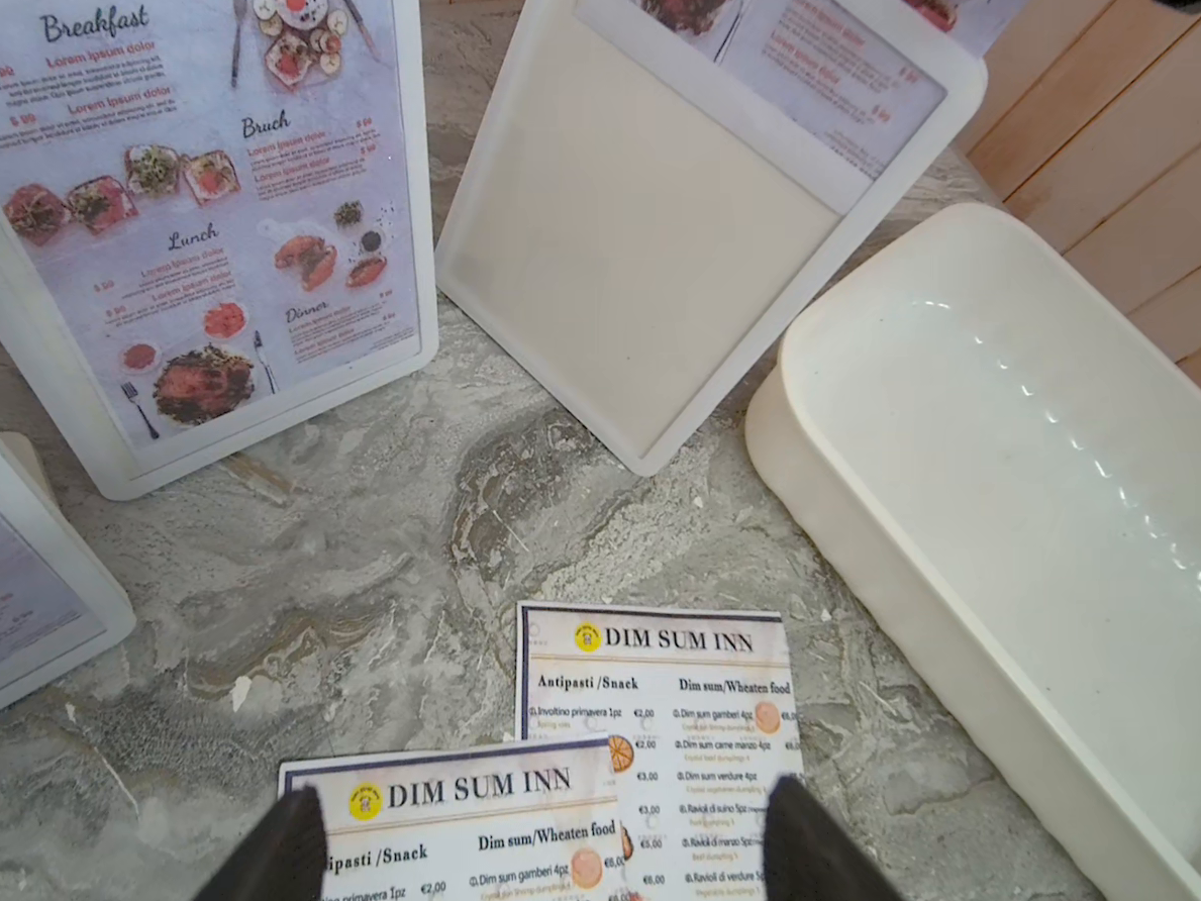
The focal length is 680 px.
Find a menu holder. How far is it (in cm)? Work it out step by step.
Position in the image: (730, 97)
Edge pixels: (516, 30), (826, 281)
Span in pixels = sqrt((826 - 516)^2 + (281 - 30)^2) = 399 px
Physical span: about 16.1 cm
Depth = focal length * physical span / span in pixels = 680 * 16.1 / 399 = 27.4 cm
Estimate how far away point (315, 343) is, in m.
0.308
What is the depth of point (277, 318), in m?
0.286
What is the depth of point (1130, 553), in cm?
41.6
